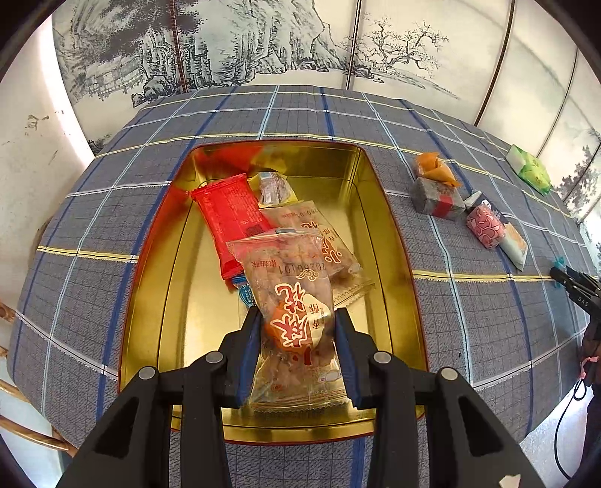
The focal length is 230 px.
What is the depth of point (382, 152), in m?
0.296
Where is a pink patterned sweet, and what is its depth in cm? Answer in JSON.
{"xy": [486, 227], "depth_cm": 20.4}
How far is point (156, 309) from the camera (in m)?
0.147
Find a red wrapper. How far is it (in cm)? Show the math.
Pixel: (228, 218)
Opposite edges: (212, 235), (263, 215)
Size in pixels = √((263 − 212)² + (235 − 215)²) = 55 px
True size ≈ 4.7 cm
Distance = focal length × true size ÷ size in pixels = 230 × 4.7 ÷ 55 = 19.7 cm
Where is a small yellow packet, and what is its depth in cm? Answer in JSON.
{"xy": [272, 188], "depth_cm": 20.5}
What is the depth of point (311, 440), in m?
0.082
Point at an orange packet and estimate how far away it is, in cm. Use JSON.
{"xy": [436, 167], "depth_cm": 22.7}
